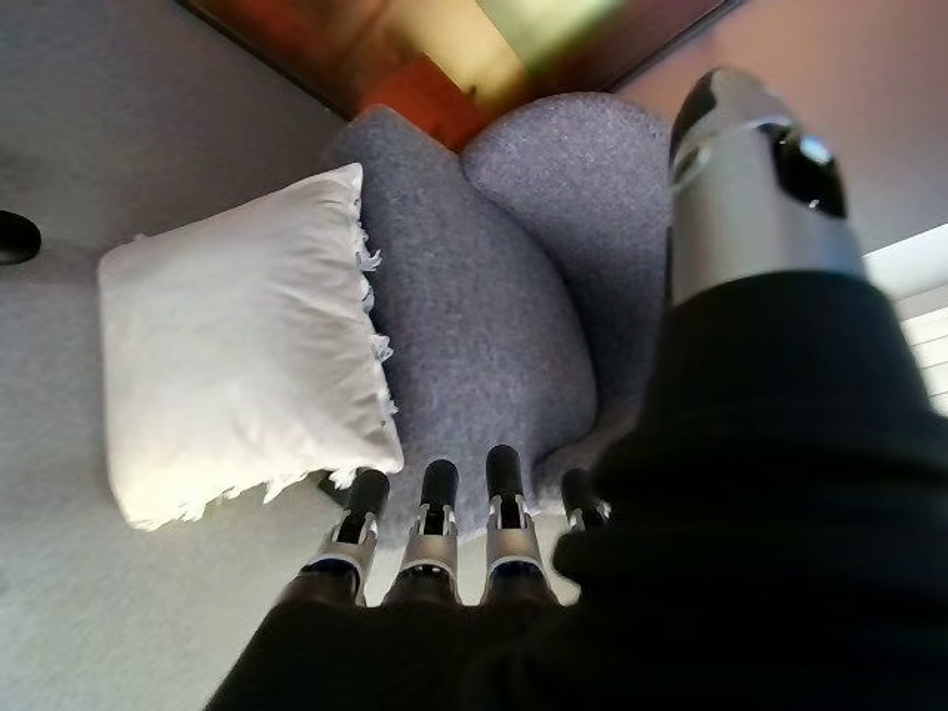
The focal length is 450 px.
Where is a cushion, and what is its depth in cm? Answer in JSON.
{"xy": [245, 378], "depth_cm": 47.9}
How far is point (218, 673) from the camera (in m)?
0.600
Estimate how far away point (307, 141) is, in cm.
109.3
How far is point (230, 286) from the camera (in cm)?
50.5
